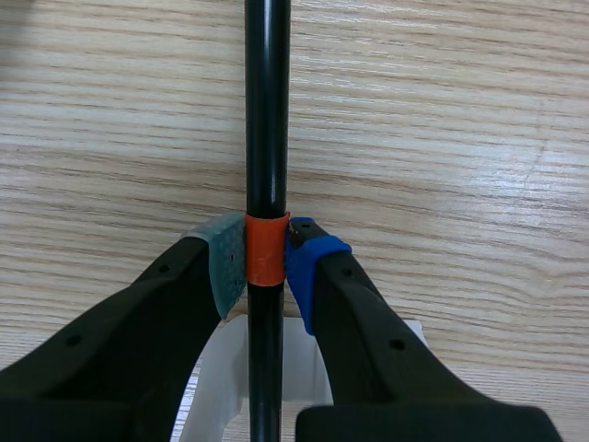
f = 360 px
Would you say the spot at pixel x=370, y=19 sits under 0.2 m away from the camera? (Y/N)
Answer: Y
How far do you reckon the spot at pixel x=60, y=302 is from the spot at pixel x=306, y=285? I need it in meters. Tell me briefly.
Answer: Roughly 0.111 m.
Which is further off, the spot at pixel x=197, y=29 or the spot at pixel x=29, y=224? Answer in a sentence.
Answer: It's the spot at pixel x=29, y=224.
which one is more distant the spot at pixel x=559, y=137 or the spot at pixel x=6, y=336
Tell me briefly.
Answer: Probably the spot at pixel x=6, y=336.
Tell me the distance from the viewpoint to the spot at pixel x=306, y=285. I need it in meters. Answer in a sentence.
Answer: That's 0.098 m.
